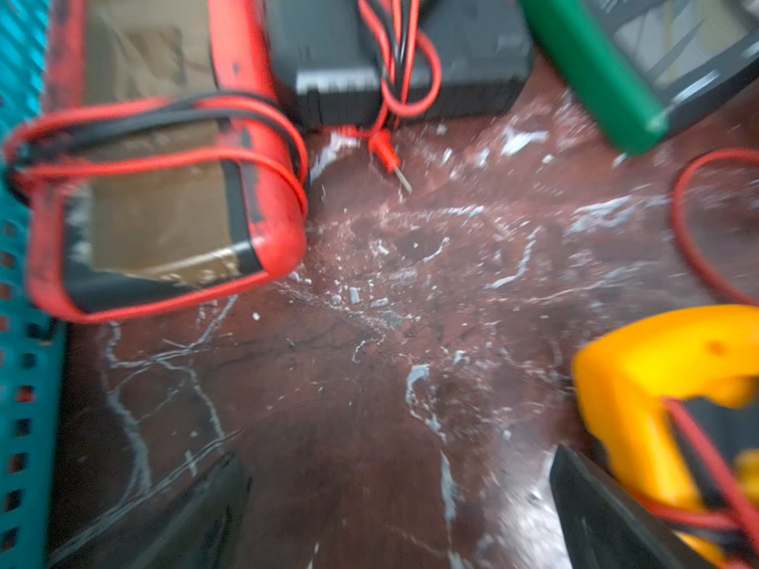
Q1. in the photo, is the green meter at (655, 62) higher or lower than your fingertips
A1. higher

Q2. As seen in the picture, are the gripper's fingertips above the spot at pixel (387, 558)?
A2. yes

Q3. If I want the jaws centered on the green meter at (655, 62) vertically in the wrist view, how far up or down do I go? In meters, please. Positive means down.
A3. -0.107

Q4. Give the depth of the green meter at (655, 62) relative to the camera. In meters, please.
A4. 0.145

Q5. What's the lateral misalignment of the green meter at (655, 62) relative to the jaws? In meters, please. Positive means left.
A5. -0.117

